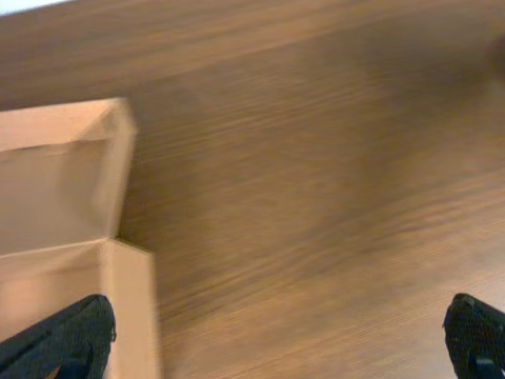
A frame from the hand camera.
### How far ahead of the fingertips, along the gripper's axis, is the box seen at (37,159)? Give it in cm.
Around 27.7 centimetres

### how far sideways is the box from the tool tip
Give it in cm.
Left: 27.0 centimetres

